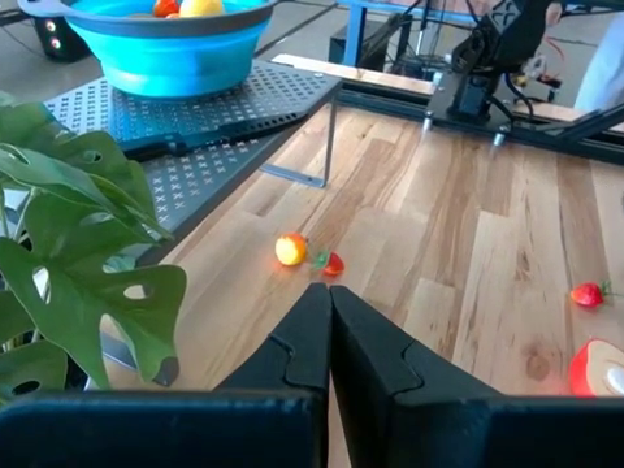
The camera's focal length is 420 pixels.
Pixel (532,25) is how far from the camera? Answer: 55 centimeters
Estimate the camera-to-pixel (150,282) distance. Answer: 19 centimeters
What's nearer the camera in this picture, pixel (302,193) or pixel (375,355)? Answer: Pixel (375,355)
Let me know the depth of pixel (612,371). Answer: 32 centimeters
